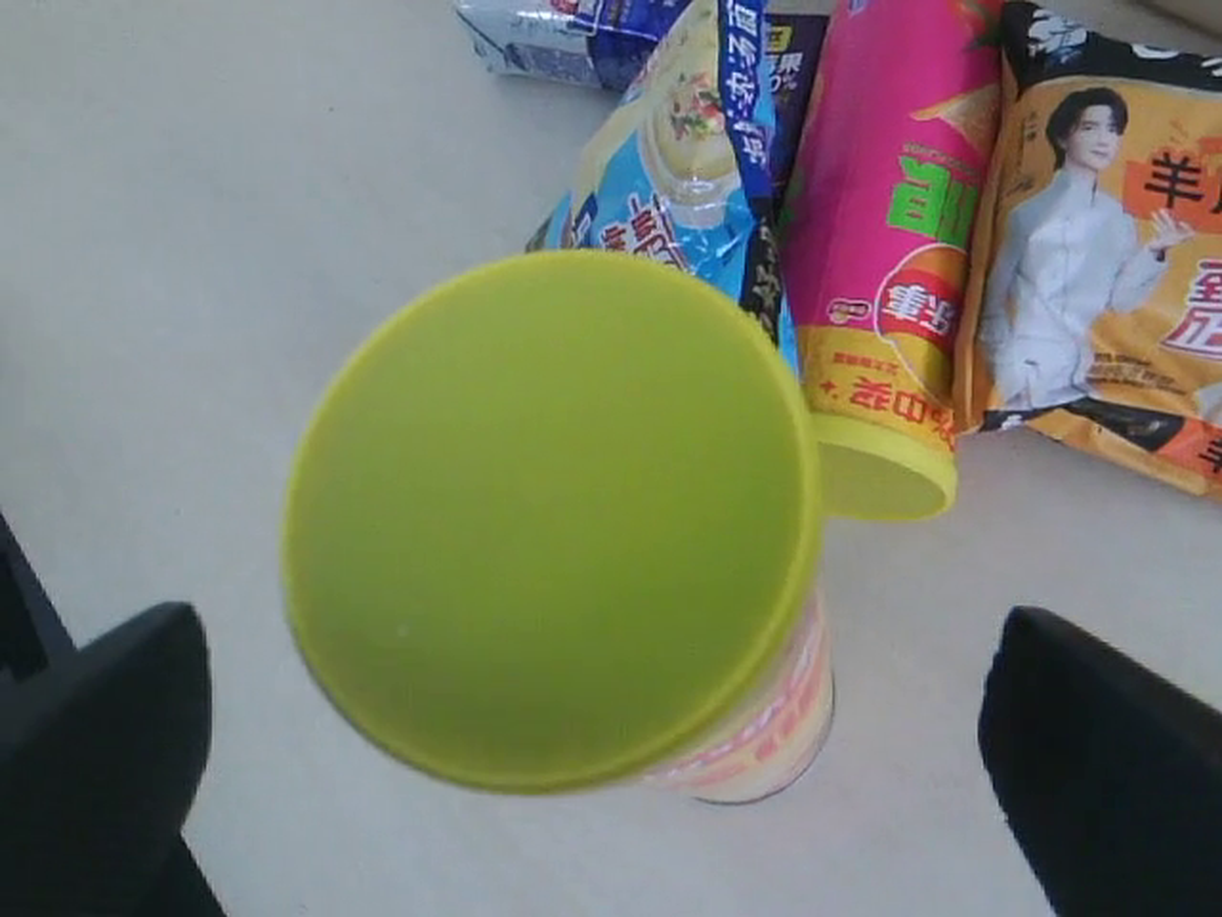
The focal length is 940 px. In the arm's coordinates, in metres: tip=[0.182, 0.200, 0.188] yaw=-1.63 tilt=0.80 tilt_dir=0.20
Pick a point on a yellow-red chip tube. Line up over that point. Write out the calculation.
Yellow-red chip tube: at (552, 514)
Where the gripper would land: (603, 667)
Error right in the image ≈ -0.003 m
Error up in the image ≈ 0.016 m
Image right, in the arm's axes = (cos(yaw), sin(yaw)) = (cos(-1.63), sin(-1.63)) = (-0.059, -0.998)
Image up, in the arm's axes = (-sin(yaw), cos(yaw)) = (0.998, -0.059)
Move = error right · image right + error up · image up = -0.003 · (-0.059, -0.998) + 0.016 · (0.998, -0.059) = (0.016, 0.002) m
Goal = tip + move = (0.182, 0.200) + (0.016, 0.002) = (0.198, 0.202) m
Distance to move = √(0.016² + 0.002²) = 0.016 m
Already lined up (within 0.02 m)? 0.016 < 0.02, so yes
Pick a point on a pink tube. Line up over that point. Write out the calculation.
Pink tube: at (890, 211)
Where the gripper would land: (603, 667)
Error right in the image ≈ 0.057 m
Error up in the image ≈ 0.157 m
Image right, in the arm's axes = (cos(yaw), sin(yaw)) = (cos(-1.63), sin(-1.63)) = (-0.059, -0.998)
Image up, in the arm's axes = (-sin(yaw), cos(yaw)) = (0.998, -0.059)
Move = error right · image right + error up · image up = 0.057 · (-0.059, -0.998) + 0.157 · (0.998, -0.059) = (0.153, -0.066) m
Goal = tip + move = (0.182, 0.200) + (0.153, -0.066) = (0.335, 0.134) m
Distance to move = √(0.153² + (-0.066)²) = 0.167 m
Already lined up (within 0.02 m)? 0.167 ≥ 0.02, so no
